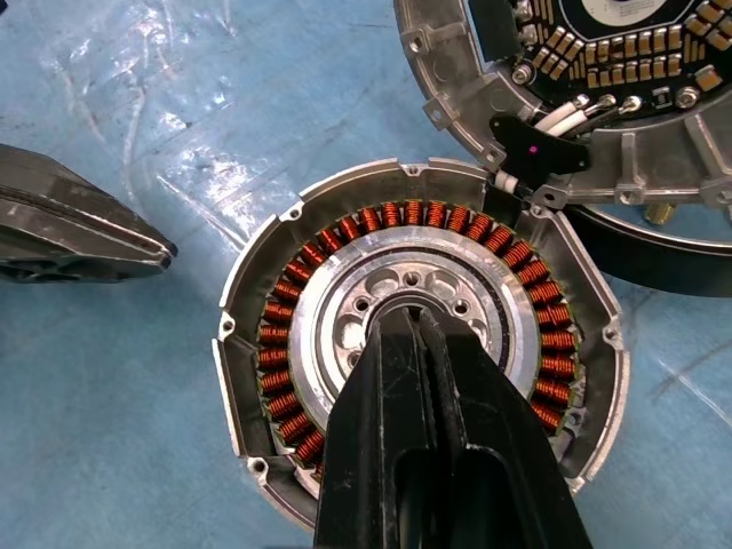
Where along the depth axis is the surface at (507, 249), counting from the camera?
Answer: 11.7 centimeters
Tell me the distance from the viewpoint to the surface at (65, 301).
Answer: 15.6 centimeters
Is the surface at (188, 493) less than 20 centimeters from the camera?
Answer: Yep
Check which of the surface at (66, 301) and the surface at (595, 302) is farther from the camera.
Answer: The surface at (66, 301)
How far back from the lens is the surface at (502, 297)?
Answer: 11.0 centimeters
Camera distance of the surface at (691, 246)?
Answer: 10.1 centimeters
